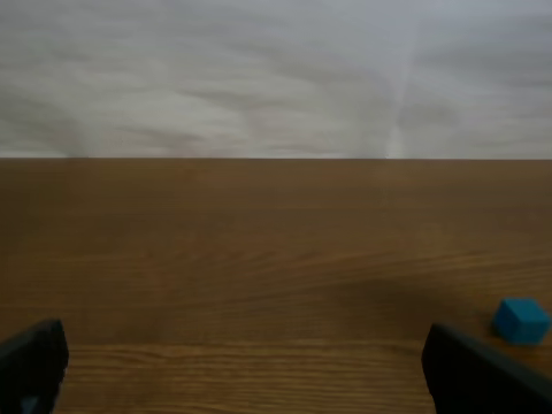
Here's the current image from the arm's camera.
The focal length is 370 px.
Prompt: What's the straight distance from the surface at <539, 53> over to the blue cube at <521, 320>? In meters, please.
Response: 0.475 m

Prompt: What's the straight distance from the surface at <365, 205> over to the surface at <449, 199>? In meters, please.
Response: 0.127 m

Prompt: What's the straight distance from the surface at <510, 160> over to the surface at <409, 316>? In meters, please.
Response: 0.479 m

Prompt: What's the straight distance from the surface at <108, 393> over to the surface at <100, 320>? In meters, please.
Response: 0.075 m

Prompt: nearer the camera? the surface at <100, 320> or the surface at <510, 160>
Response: the surface at <100, 320>

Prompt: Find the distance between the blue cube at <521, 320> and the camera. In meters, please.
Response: 0.318 m

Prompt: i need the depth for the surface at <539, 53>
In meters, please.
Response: 0.602 m

